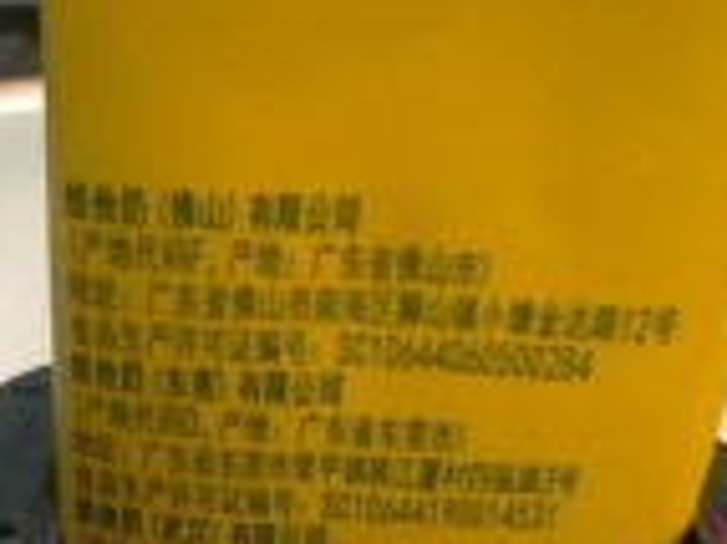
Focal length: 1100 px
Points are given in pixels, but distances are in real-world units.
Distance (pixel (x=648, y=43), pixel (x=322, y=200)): 2 cm.
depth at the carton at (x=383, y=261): 7 cm.
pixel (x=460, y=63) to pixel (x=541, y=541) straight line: 3 cm.
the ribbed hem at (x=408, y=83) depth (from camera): Ribbed hem not visible.
